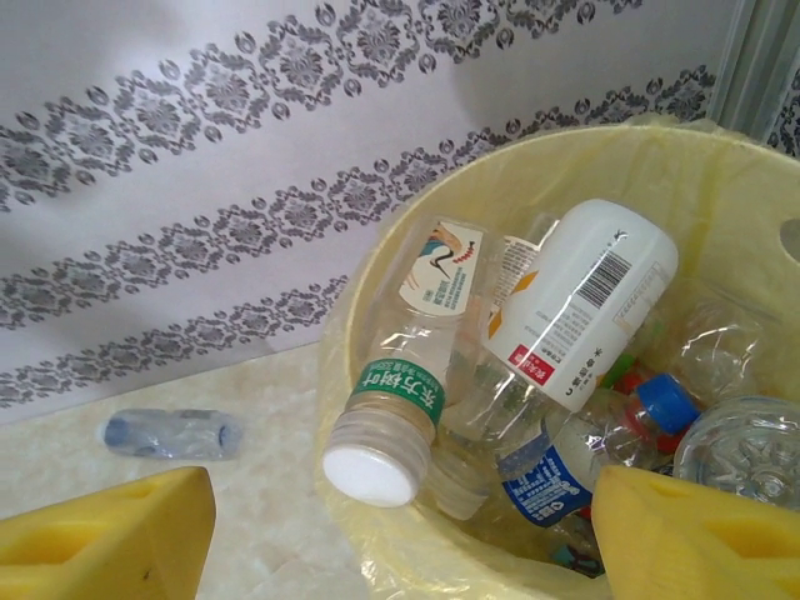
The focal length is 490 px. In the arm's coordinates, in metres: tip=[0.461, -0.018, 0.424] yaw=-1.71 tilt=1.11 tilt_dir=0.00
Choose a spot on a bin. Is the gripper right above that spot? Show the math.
Bin: at (718, 190)
Going straight down, the gripper lands at: (483, 575)
Gap right in the image ≈ 0.155 m
Gap up in the image ≈ 0.197 m
Image right, in the arm's axes = (cos(yaw), sin(yaw)) = (cos(-1.71), sin(-1.71)) = (-0.139, -0.990)
Image up, in the arm's axes = (-sin(yaw), cos(yaw)) = (0.990, -0.139)
Move = gap right × image right + gap up × image up = 0.155 × (-0.139, -0.990) + 0.197 × (0.990, -0.139) = (0.173, -0.181) m
Target = tip + move = (0.461, -0.018) + (0.173, -0.181) = (0.634, -0.199) m
Distance to move = √(0.173² + (-0.181)²) = 0.250 m
Lined up (within 0.02 m)? 0.250 ≥ 0.02, so no
